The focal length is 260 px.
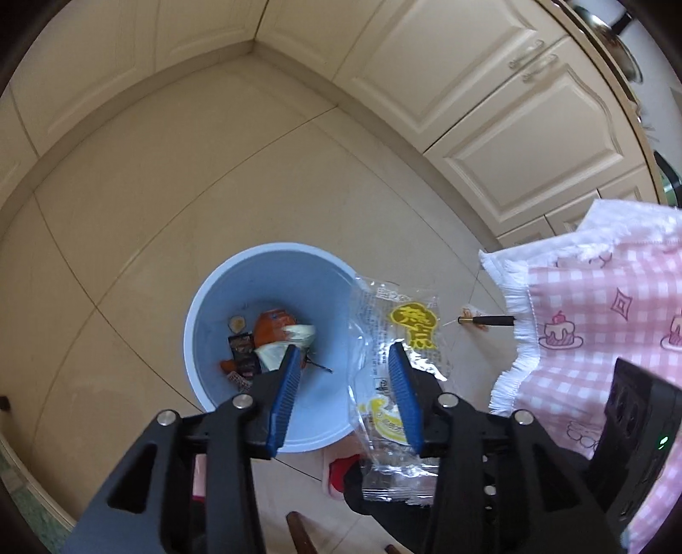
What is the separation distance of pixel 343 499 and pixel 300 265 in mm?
536

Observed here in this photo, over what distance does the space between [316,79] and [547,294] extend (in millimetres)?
956

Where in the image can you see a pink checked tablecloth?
(596,320)

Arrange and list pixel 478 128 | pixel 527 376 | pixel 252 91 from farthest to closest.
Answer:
pixel 252 91 > pixel 478 128 > pixel 527 376

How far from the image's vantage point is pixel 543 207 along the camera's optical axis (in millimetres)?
628

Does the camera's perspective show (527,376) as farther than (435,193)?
No

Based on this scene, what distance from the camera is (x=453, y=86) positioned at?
1.715 feet

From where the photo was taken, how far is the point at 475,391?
724 mm

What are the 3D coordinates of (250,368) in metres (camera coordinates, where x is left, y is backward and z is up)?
(0.173, -0.452, -0.155)

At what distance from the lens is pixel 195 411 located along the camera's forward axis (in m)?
0.405

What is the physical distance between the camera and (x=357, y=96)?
69.9 centimetres

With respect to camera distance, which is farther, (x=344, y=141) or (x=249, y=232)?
(x=344, y=141)

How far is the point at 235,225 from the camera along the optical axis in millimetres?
534

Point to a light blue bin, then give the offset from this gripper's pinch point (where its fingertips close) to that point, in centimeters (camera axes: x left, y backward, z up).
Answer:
(213,307), offset (15.5, -15.5, 0.9)

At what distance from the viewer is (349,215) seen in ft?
2.208

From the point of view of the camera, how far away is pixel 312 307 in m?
0.445

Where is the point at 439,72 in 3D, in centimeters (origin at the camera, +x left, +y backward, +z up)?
(-26.4, -50.7, 58.6)

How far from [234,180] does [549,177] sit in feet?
2.855

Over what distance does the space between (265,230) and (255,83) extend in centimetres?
58.9
